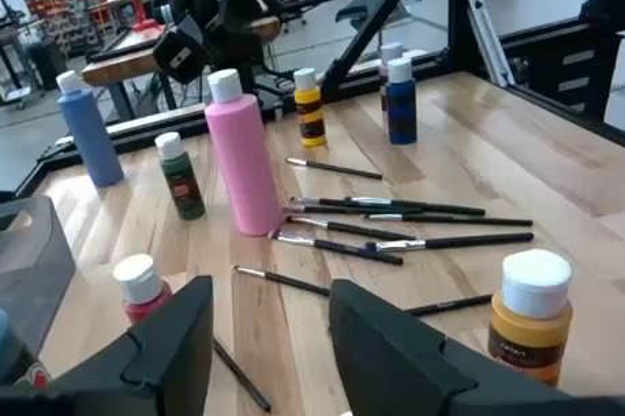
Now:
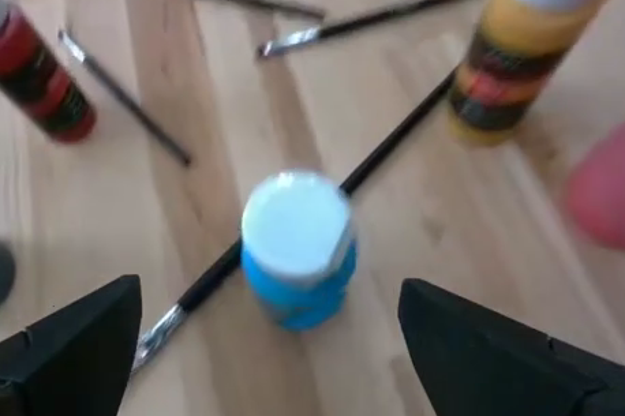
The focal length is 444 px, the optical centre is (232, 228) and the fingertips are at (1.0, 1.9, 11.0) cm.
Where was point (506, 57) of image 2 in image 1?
[516, 348]
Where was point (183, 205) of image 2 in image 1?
out of view
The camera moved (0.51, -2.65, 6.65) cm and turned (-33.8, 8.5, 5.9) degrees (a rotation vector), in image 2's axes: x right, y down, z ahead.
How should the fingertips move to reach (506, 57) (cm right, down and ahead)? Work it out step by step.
In image 1: (516, 348)
Lens distortion: small
Without the rotation = (516, 348) rotated by (33.8, -8.5, -5.9) degrees = (435, 53)
Parallax in x = 435 − 506 = -71 px
Pixels from centre = 435 − 232 = 203 px
Depth = (focal length × move right − pixels from centre × move ahead) ÷ parallax = (444 × 0.51 − 203 × 6.65) ÷ (-71) = (226.44 − 1349.95) ÷ (-71) = -1123.51 ÷ (-71) = 15.8 cm
Right of the camera ≈ 9.9 cm
Down from the camera ≈ -6.2 cm
From the fingertips = (right, down, depth) − fingertips = (9.9, -6.2, 15.8) − (1.0, 1.9, 11.0) = (8.9, -8.1, 4.8) cm
If I closed now, would that point be between the fingertips? no
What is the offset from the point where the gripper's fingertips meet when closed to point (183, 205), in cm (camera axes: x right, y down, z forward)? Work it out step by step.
In image 1: out of view, so can't triangulate
Depth ≈ 22.7 cm
Right of the camera = (x − centre x) × depth ÷ focal length = (183 − 232) × 22.7 ÷ 444 = -2.5 cm
Down from the camera = (y − centre y) × depth ÷ focal length = (205 − 228) × 22.7 ÷ 444 = -1.2 cm
From the fingertips = (right, down, depth) − fingertips = (-2.5, -1.2, 22.7) − (1.0, 1.9, 11.0) = (-3.5, -3.1, 11.7) cm
If I closed now, would that point be between the fingertips? no
